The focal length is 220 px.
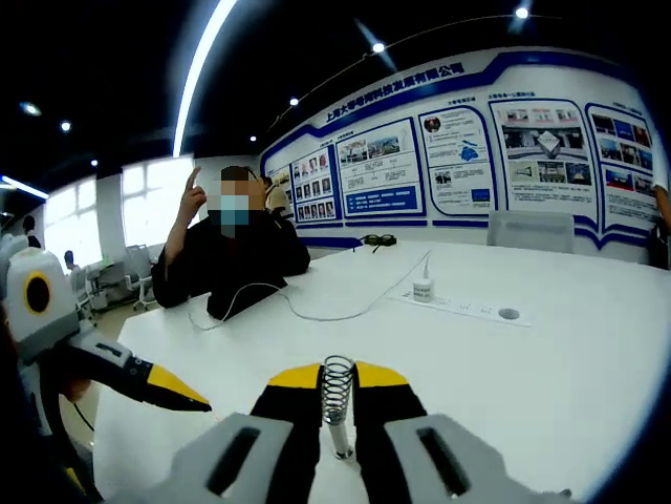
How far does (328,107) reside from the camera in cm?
263.3

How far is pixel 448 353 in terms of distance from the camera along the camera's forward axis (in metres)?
0.238

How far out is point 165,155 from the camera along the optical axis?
3.023 meters

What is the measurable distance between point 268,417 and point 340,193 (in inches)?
119.09

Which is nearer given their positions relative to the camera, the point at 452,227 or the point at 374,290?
the point at 374,290

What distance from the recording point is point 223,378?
9.04 inches

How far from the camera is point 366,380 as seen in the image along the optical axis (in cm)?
8.3

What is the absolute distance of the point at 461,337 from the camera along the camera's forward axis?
0.264 meters

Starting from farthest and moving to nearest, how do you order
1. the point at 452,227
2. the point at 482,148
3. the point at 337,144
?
the point at 337,144 > the point at 452,227 > the point at 482,148

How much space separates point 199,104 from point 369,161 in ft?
9.228

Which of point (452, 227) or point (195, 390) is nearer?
point (195, 390)

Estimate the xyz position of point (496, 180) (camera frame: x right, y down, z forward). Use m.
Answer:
(1.372, -0.696, 1.480)

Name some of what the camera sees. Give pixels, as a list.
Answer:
- spring [336, 392]

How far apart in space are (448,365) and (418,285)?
191 mm

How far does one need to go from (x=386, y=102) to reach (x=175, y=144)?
10.925ft

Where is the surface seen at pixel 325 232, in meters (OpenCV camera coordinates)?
(-0.213, -0.415, 3.356)

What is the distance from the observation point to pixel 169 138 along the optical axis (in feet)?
8.915

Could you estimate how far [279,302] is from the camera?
48.0 cm
